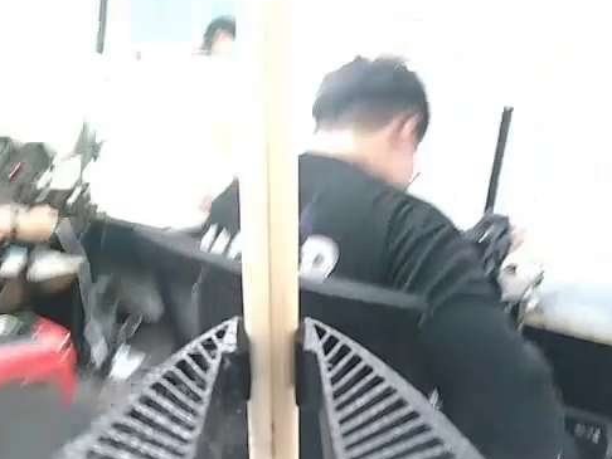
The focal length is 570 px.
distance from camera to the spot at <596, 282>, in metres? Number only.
1.51
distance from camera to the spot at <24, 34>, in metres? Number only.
2.47
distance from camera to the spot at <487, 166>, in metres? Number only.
1.82
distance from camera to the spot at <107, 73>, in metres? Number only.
2.42
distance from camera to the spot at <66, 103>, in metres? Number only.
2.38
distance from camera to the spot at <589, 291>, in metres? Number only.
1.42
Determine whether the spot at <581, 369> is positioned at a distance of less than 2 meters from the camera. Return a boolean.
true
